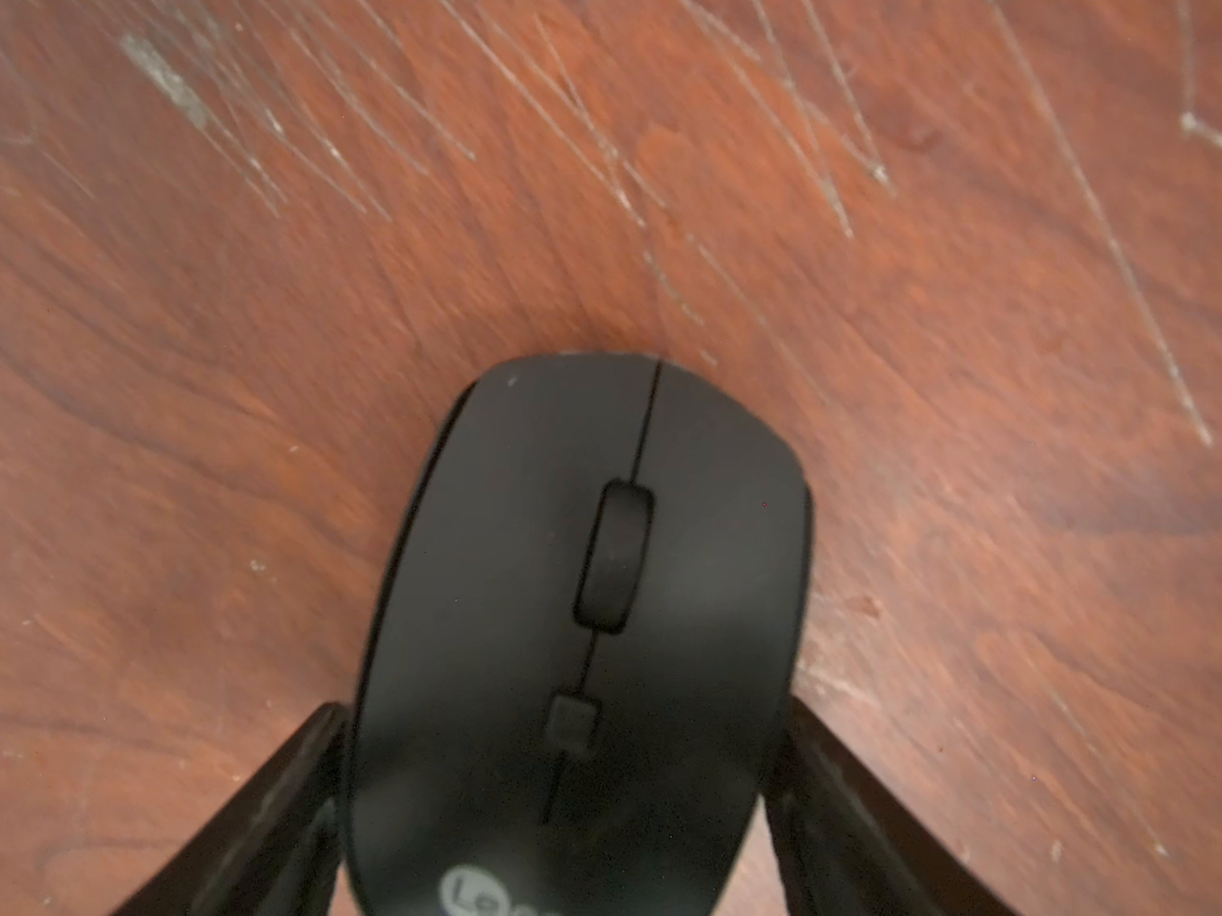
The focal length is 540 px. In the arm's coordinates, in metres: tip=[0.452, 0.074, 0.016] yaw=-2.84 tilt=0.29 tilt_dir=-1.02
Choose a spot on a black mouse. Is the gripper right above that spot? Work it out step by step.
Black mouse: pixel (611, 479)
Where the gripper would land: (564, 734)
Error right in the image ≈ 0.007 m
Error up in the image ≈ 0.046 m
Image right, in the arm's axes = (cos(yaw), sin(yaw)) = (cos(-2.84), sin(-2.84)) = (-0.955, -0.297)
Image up, in the arm's axes = (-sin(yaw), cos(yaw)) = (0.297, -0.955)
Move = error right · image right + error up · image up = 0.007 · (-0.955, -0.297) + 0.046 · (0.297, -0.955) = (0.007, -0.046) m
Target = tip + move = (0.452, 0.074) + (0.007, -0.046) = (0.459, 0.028) m
Length of the move = √(0.007² + (-0.046)²) = 0.047 m
Lined up (within 0.02 m)? 0.047 ≥ 0.02, so no
